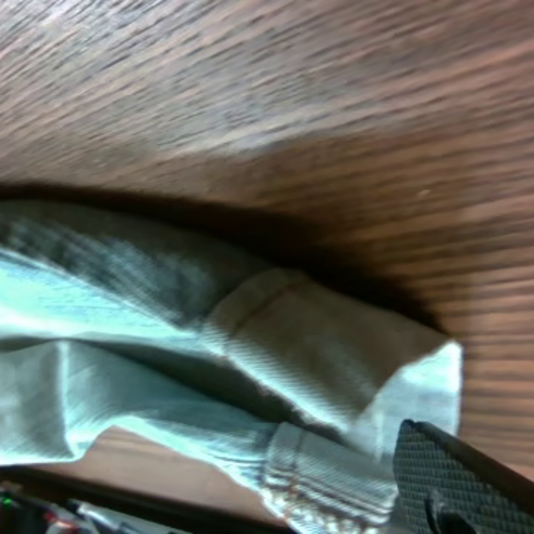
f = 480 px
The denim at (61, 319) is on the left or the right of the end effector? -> Confirmed: left.
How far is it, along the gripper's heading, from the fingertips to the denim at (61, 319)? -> 0.052 metres from the fingertips.
